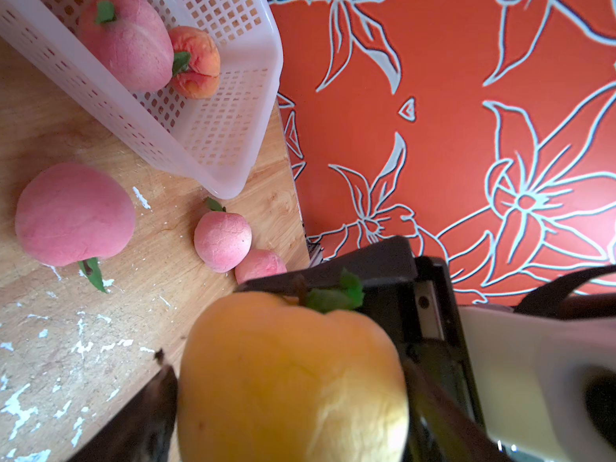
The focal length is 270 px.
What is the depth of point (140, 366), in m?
0.29
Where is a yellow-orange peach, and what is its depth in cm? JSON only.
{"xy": [287, 381], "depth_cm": 6.8}
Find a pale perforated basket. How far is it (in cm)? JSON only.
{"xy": [216, 135], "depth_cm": 32.2}
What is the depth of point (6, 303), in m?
0.20
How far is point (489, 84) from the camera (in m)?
0.48
